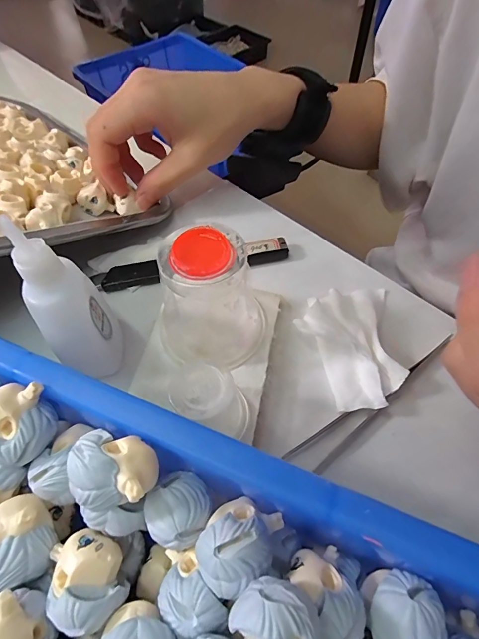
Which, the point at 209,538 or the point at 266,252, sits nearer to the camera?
the point at 209,538

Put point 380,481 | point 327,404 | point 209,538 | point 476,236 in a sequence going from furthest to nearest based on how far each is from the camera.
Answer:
point 476,236 > point 327,404 > point 380,481 > point 209,538

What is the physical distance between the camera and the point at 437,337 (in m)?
0.211

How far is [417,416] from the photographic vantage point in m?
0.189

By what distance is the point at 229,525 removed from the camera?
112 millimetres

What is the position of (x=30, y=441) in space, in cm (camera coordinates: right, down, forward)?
(-7.3, 4.3, 12.7)

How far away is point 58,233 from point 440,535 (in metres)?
0.219

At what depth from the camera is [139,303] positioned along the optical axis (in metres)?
0.240

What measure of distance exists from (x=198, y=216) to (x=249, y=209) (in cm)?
4.0

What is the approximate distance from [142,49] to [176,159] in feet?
2.043

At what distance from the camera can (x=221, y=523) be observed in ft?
0.369

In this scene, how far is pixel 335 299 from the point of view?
220 millimetres

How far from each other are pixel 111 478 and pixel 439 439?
0.158 meters

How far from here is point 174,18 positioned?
2091 millimetres

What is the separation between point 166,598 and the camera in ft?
0.367

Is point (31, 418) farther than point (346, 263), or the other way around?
point (346, 263)

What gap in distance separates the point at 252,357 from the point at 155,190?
13.9 centimetres

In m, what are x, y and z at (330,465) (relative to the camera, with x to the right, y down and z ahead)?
(0.044, 0.070, 0.175)

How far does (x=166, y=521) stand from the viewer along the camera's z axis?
0.121 m

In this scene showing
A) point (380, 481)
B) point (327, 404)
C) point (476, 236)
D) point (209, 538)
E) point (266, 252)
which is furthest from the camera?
point (476, 236)

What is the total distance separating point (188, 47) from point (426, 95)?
63.0 cm

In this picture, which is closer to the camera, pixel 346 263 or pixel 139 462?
pixel 139 462

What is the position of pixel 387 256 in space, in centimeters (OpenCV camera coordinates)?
(18.1, -7.7, 44.3)
